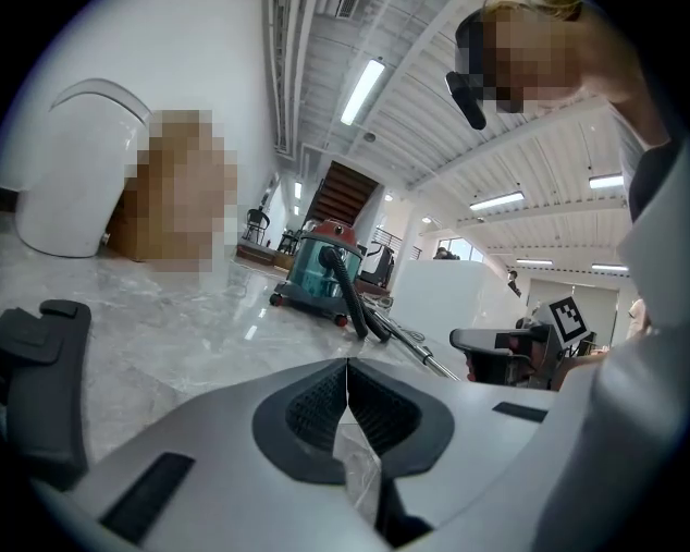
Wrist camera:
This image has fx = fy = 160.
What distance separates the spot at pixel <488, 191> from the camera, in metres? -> 2.625 metres
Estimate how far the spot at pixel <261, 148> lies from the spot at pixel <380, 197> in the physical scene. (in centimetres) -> 284.7 centimetres
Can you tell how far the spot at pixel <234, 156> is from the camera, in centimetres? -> 171.2 centimetres
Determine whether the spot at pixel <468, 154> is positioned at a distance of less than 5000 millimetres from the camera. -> yes
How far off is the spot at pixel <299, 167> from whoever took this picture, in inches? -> 154.1 inches
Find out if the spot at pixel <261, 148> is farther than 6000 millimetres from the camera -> no
